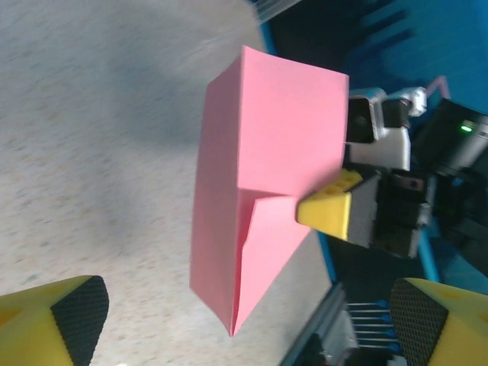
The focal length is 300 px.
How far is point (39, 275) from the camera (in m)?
0.227
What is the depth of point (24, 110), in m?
0.246
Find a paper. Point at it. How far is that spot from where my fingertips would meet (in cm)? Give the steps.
Where the fingertips would meet: pixel (248, 291), depth ≈ 9.3 cm
Paper: pixel (273, 136), depth ≈ 20.1 cm
Forward = object depth − fingertip depth = 20.1 − 9.3 = 10.8 cm
Right of the fingertips ≈ 1.9 cm
Down from the fingertips ≈ -6.5 cm
Distance = √(forward² + right² + down²) = √(10.8² + 1.9² + (-6.5)²) = 12.7 cm
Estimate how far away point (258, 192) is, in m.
0.197
